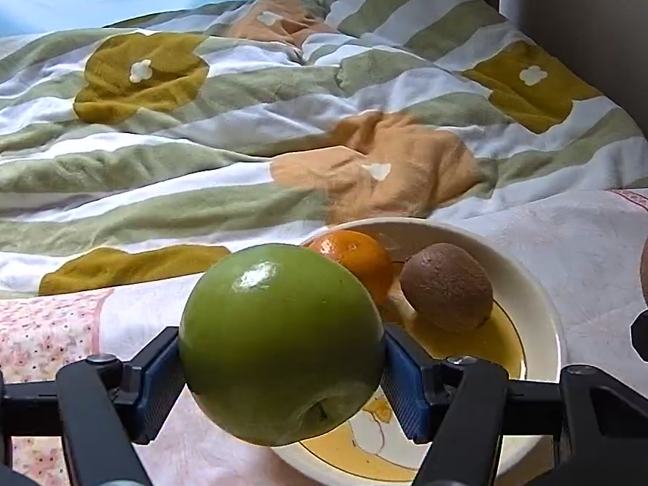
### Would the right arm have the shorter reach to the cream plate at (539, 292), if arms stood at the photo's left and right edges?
yes

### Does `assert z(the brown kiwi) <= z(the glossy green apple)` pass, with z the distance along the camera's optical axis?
no

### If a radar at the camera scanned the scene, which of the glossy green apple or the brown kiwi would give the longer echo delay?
the brown kiwi

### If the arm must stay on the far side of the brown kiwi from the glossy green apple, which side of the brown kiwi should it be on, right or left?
right

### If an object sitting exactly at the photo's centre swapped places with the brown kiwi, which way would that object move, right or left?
right

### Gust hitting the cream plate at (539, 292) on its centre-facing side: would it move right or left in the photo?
right

